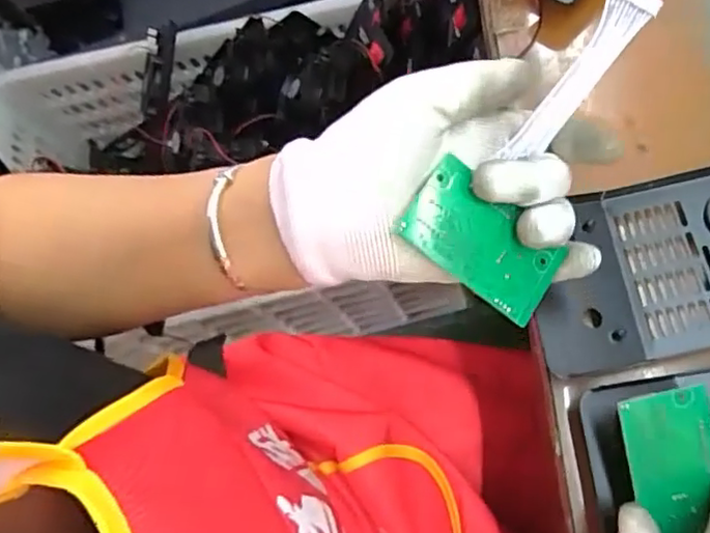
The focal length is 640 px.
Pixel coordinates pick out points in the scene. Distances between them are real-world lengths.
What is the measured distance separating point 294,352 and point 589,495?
0.868ft

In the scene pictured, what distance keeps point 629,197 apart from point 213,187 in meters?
0.22

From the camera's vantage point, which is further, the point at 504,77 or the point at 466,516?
the point at 466,516

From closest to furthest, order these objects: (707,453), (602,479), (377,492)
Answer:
(707,453) < (602,479) < (377,492)

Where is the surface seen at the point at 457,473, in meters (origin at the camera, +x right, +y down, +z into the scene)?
(0.076, 0.151, 0.464)

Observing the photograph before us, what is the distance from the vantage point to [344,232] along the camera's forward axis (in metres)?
0.28

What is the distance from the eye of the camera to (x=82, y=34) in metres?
1.38

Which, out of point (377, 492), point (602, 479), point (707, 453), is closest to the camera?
point (707, 453)

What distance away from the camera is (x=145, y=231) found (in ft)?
1.07

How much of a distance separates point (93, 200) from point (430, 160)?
0.577ft

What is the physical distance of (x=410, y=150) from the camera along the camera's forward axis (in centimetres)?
27.0

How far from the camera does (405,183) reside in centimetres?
27.2

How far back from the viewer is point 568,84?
283 mm

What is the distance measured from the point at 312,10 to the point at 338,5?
0.131 ft

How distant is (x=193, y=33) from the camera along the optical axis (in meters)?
1.03

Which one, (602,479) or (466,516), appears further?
(466,516)

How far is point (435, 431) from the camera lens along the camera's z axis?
468mm

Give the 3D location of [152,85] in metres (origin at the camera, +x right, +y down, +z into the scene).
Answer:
(-0.270, -0.252, 0.962)

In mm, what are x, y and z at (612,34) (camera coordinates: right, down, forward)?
(122, -111, 284)

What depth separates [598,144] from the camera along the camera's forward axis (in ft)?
0.86

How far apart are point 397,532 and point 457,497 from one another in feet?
0.17

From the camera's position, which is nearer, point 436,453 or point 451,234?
point 451,234

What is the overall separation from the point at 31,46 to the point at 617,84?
1177 mm
